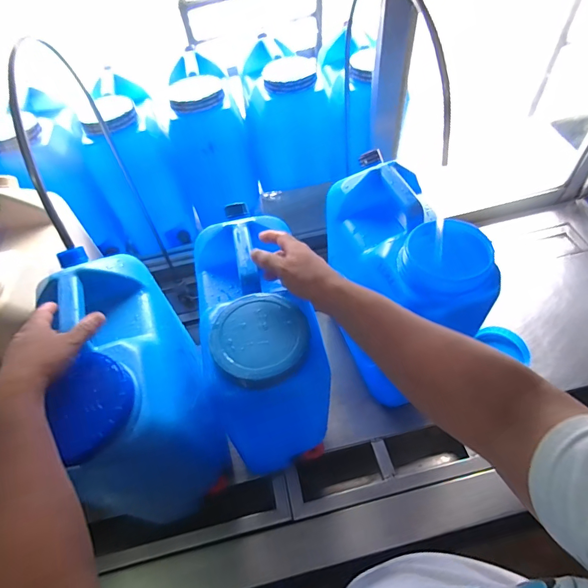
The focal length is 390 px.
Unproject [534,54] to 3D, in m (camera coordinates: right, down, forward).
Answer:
(0.803, -0.799, 1.301)

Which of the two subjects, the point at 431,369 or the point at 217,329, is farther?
the point at 217,329

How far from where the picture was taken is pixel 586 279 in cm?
98.3

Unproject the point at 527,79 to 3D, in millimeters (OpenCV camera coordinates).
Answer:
(820, -753, 1369)

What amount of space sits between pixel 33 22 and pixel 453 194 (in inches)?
59.04

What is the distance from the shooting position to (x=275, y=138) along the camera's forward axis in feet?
3.026

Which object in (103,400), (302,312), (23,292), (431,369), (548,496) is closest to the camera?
(548,496)

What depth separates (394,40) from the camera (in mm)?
668

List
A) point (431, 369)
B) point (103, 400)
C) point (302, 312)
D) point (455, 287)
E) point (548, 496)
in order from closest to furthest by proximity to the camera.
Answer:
point (548, 496) → point (431, 369) → point (103, 400) → point (302, 312) → point (455, 287)

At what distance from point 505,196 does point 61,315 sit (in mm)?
1392

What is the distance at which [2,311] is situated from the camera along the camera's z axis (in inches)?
22.70

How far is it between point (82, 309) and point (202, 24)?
0.817m

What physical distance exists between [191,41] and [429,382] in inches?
39.52

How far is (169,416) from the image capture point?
476 mm

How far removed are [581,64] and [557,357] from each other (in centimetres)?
94.1

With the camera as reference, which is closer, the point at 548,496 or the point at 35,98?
the point at 548,496

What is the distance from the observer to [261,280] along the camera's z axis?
0.540 m

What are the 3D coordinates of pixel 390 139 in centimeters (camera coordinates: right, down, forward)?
(20.1, -32.0, 81.2)

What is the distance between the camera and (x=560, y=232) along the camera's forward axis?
1080 millimetres

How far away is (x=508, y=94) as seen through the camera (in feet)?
4.801

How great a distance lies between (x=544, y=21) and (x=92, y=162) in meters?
1.383

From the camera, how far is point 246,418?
58.7 centimetres
